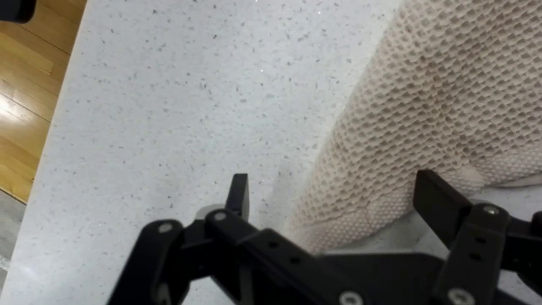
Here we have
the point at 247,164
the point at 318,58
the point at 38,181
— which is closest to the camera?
the point at 318,58

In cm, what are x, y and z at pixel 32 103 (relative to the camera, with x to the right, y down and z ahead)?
(-99.4, -18.7, 127.5)

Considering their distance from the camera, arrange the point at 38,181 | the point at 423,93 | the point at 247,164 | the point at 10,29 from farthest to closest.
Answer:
the point at 10,29, the point at 38,181, the point at 247,164, the point at 423,93

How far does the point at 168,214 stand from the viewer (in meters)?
0.229

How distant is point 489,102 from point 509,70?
0.018 m

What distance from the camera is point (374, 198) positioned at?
0.560 ft

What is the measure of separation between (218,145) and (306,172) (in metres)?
0.062

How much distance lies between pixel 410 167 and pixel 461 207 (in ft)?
0.163

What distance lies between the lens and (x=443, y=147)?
16.7cm

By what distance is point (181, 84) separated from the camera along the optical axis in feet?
0.675

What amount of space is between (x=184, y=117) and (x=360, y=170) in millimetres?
120

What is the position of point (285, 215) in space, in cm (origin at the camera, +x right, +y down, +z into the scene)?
(0.8, 4.6, 21.2)

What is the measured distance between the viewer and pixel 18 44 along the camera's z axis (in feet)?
4.016

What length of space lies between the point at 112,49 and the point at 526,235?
241mm

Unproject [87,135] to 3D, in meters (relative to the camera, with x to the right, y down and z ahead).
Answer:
(-0.137, -0.010, 0.228)

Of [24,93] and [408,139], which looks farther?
[24,93]

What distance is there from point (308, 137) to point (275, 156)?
0.025 m

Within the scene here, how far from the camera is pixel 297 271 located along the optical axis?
79mm

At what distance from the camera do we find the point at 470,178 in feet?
0.562

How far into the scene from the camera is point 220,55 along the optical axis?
0.197m

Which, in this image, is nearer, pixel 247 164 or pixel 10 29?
pixel 247 164

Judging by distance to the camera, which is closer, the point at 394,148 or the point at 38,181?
the point at 394,148

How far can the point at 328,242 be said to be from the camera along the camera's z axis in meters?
0.177
